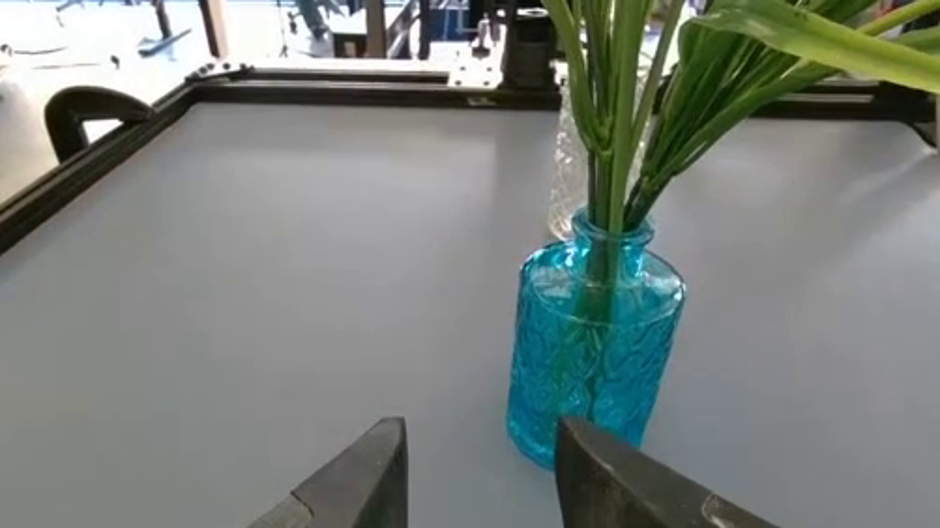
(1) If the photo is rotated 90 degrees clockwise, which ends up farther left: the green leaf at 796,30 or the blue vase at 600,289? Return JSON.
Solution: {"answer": "the blue vase"}
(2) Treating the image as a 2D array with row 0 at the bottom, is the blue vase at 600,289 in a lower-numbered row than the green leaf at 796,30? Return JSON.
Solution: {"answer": "yes"}
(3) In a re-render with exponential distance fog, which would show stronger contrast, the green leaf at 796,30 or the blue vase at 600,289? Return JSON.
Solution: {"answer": "the green leaf"}
